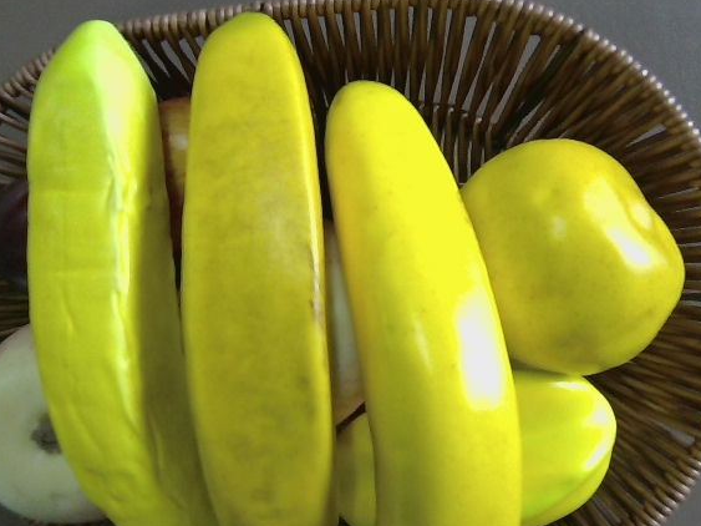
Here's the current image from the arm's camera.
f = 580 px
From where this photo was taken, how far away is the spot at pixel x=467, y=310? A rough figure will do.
approximately 15 cm
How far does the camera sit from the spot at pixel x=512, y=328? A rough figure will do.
approximately 18 cm
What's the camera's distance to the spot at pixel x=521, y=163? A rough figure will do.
approximately 18 cm
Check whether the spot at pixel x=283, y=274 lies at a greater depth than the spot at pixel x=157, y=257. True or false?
false
